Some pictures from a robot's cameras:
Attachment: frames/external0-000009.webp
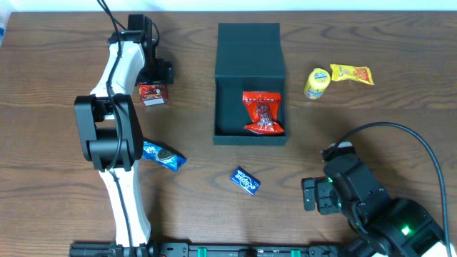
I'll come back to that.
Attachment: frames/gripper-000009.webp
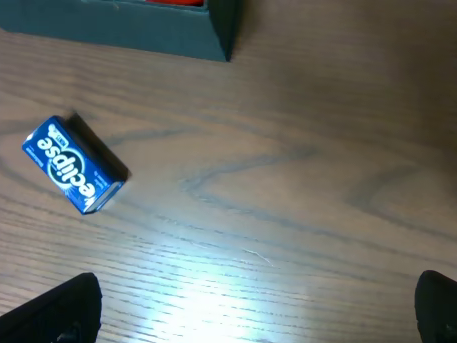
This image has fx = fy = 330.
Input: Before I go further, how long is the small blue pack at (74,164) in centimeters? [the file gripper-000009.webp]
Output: 7.9 cm.
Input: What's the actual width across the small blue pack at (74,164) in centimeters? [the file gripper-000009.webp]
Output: 3.8 cm.
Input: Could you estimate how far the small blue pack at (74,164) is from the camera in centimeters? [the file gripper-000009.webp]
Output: 25.2 cm.
